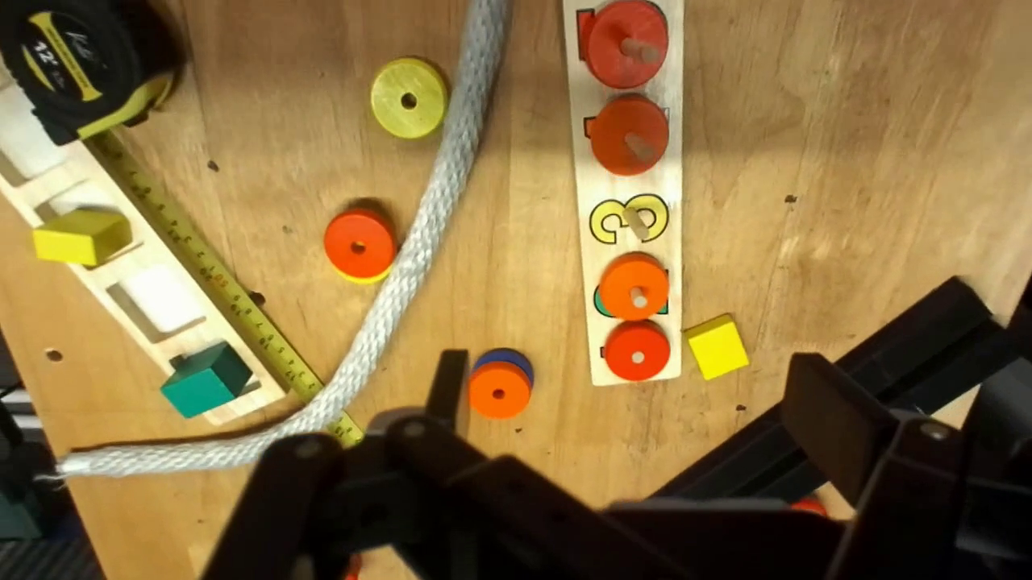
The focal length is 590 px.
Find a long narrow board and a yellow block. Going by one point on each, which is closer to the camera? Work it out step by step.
Long narrow board: pixel (650, 192), depth ≈ 30.2 cm
Yellow block: pixel (714, 341), depth ≈ 34.5 cm
Depths: 30.2 < 34.5
Answer: long narrow board
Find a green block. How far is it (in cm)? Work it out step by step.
Position in the image: (205, 383)
Edges: (194, 354), (217, 406)
Span in the image = √((217 - 194)² + (406 - 354)²) = 57 px
Actual span ≈ 3.2 cm
Distance from the camera = focal length · actual span / span in the image = 590 · 3.2 / 57 = 33.1 cm
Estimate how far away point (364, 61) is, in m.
0.283
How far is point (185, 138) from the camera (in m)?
0.298
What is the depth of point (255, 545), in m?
0.084
